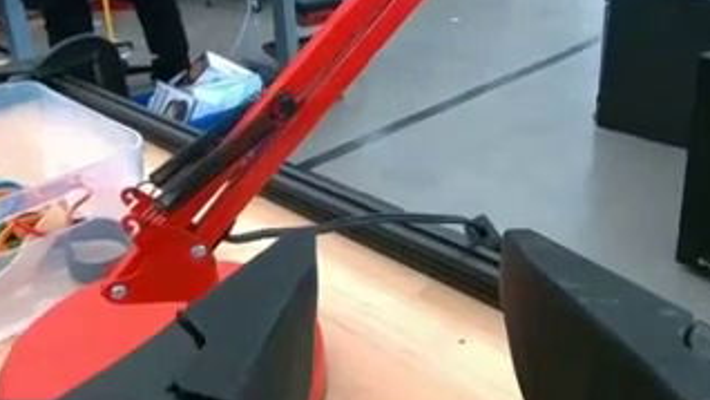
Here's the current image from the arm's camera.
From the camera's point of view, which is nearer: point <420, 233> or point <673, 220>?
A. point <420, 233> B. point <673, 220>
A.
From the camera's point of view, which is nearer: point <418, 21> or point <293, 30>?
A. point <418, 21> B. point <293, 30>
B.
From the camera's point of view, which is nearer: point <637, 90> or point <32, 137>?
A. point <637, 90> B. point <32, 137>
B.
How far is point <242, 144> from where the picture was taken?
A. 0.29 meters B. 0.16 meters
A.
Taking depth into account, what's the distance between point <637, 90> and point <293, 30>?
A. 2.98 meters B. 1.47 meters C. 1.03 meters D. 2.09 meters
B.
